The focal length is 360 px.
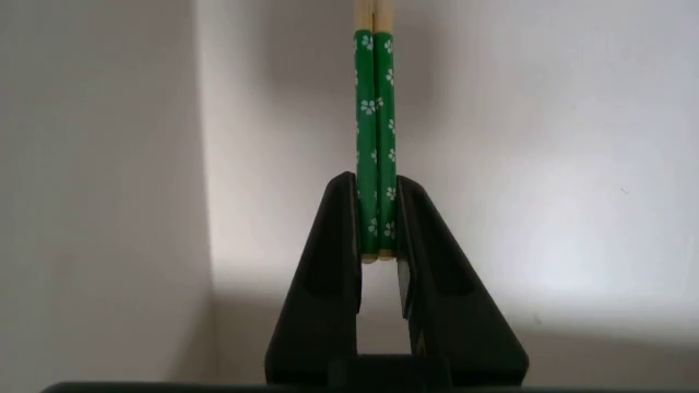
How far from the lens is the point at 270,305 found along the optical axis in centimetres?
23.6
